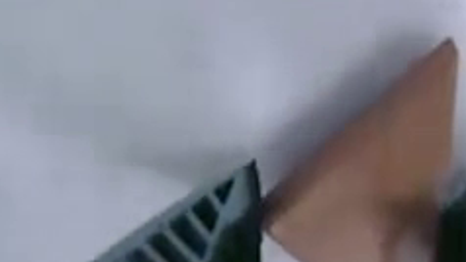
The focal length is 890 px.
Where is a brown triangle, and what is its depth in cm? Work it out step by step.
Location: (355, 212)
Edges: (274, 190), (438, 206)
Apparent span = sqrt((438 - 274)^2 + (206 - 190)^2) = 165 px
Actual span: about 2.2 cm
Distance from the camera = focal length * actual span / apparent span = 890 * 2.2 / 165 = 11.9 cm
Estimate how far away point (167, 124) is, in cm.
12.5
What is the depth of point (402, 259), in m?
0.123
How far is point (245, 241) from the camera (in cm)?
11.6
